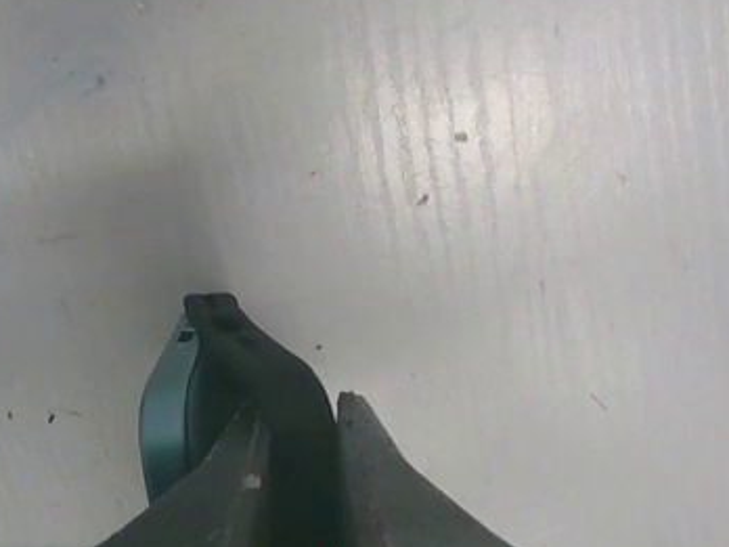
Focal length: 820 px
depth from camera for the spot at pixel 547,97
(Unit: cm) 18.9 centimetres
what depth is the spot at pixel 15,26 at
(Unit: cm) 17.3 centimetres
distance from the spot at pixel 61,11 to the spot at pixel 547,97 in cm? 10.8 centimetres
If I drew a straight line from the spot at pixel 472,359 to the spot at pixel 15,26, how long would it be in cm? 12.8 centimetres
